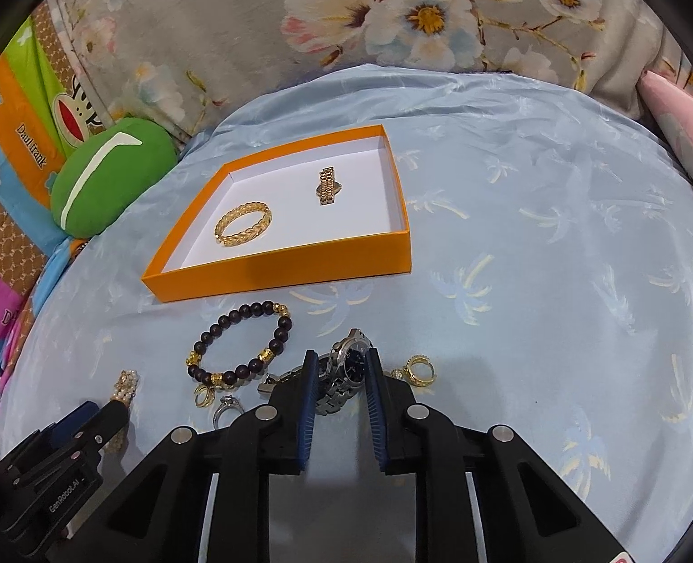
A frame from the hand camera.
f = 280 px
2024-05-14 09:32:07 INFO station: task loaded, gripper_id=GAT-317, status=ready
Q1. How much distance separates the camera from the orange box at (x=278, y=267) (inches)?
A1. 6.6

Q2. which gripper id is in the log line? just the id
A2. GAT-317

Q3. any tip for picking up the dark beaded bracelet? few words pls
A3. Grip gently, don't stretch the string

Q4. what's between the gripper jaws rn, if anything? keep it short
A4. A silver metal watch

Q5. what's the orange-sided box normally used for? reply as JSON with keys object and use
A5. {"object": "orange-sided box", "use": "holding or storing small items"}

